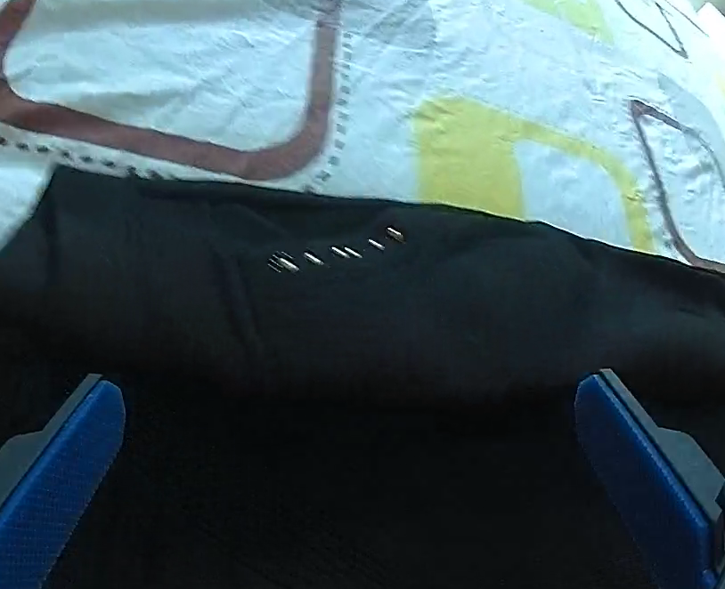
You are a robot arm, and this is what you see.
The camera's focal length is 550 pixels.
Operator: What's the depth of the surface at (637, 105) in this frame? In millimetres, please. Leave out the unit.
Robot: 567
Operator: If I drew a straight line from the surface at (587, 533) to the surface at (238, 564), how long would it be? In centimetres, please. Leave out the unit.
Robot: 19
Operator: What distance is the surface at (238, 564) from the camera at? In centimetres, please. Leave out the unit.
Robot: 19
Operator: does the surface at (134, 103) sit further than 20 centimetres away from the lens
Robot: yes
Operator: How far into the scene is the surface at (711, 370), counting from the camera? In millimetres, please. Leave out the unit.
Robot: 353
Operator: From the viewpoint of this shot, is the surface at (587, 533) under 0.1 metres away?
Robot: no
